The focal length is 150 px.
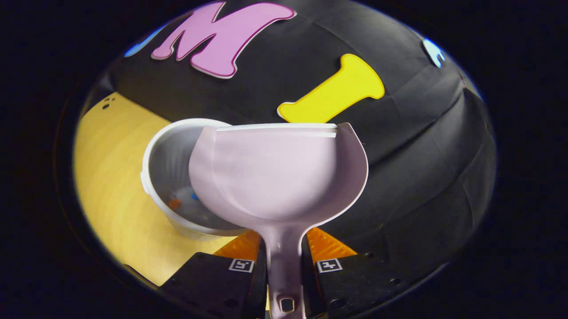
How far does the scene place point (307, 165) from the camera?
0.168 metres

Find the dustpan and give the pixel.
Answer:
(277, 177)

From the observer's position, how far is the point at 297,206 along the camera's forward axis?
0.152 m

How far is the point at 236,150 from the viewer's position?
0.176m

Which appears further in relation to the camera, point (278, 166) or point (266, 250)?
point (278, 166)

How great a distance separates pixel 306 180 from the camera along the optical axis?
162mm

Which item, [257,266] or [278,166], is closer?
[257,266]

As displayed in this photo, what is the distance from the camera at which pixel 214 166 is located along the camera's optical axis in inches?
6.62

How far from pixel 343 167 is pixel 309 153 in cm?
4.5

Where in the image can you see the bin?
(166, 177)

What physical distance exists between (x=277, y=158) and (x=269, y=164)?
0.042 feet

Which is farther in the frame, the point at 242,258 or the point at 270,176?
the point at 270,176

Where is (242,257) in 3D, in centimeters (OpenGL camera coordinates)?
(-2.9, -7.3, -7.2)

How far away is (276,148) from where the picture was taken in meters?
0.175

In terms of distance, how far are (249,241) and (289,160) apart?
0.112m

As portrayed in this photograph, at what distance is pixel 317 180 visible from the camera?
0.533ft

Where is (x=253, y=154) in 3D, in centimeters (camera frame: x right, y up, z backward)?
(-3.9, 1.2, -17.4)

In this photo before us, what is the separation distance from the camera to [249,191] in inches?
6.30

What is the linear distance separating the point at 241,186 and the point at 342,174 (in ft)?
0.403
